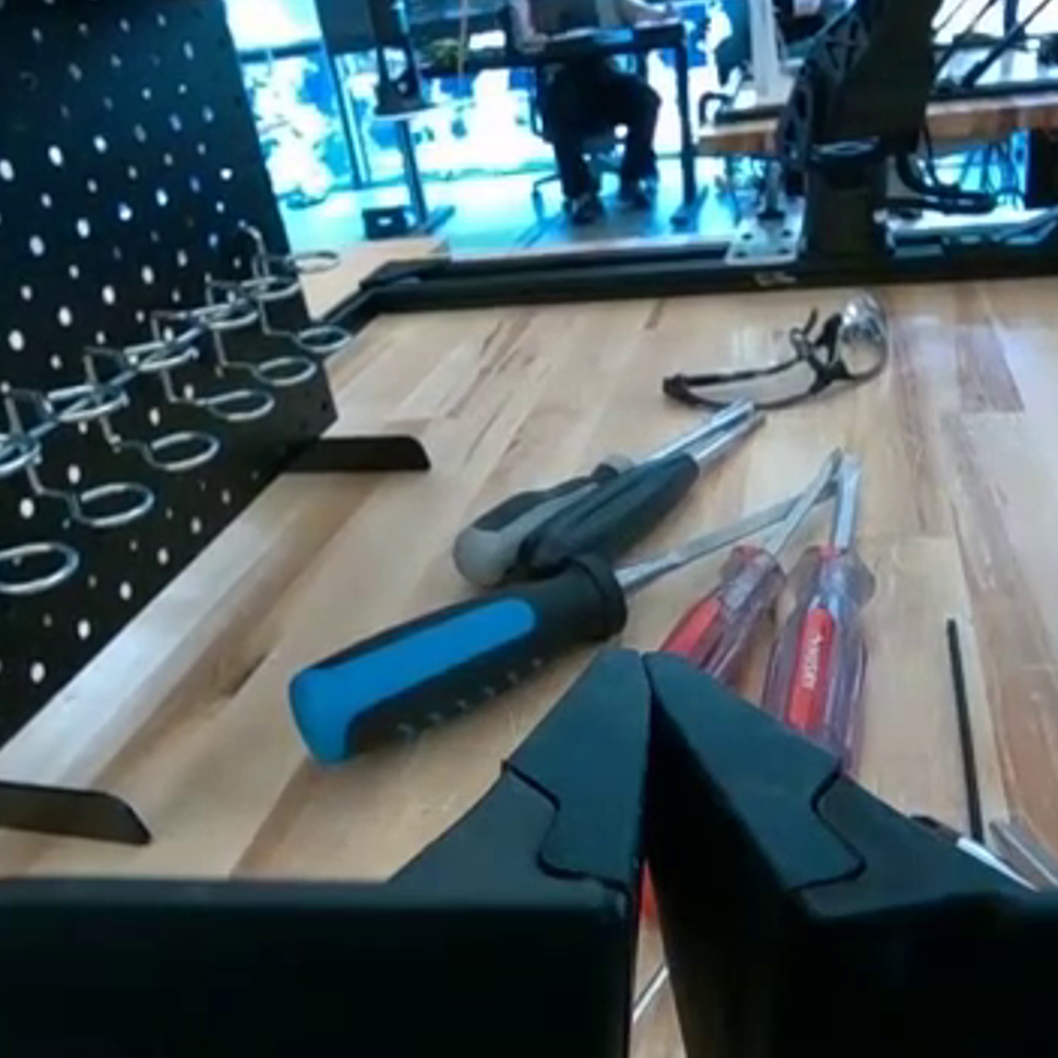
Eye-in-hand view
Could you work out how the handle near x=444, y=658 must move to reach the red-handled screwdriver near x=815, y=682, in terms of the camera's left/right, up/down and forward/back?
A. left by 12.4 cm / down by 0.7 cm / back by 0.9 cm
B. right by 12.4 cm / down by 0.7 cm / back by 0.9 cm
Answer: B
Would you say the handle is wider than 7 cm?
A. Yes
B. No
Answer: B
